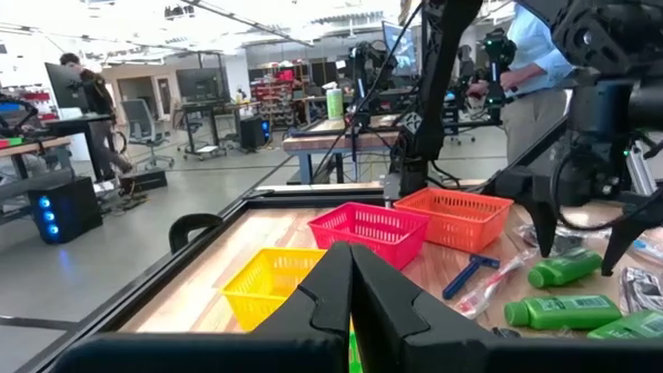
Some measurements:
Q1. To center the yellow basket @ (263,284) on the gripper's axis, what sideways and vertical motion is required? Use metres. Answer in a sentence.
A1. To line the gripper up with the yellow basket @ (263,284) in its own frame, it should move 0.078 m to the left and 0.195 m down.

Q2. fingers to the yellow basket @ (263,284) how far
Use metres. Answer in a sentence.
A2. The Euclidean distance from the gripper fingertips to the yellow basket is 0.363 m.

